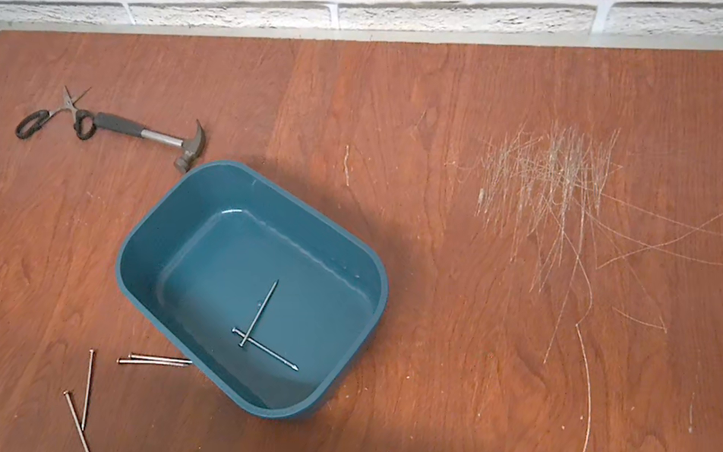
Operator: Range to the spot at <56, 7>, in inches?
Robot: 29.7 inches
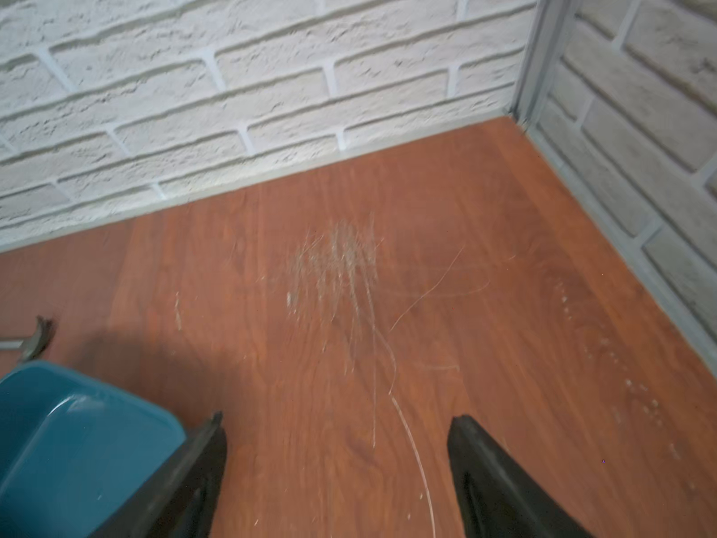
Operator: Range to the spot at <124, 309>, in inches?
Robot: 14.3 inches
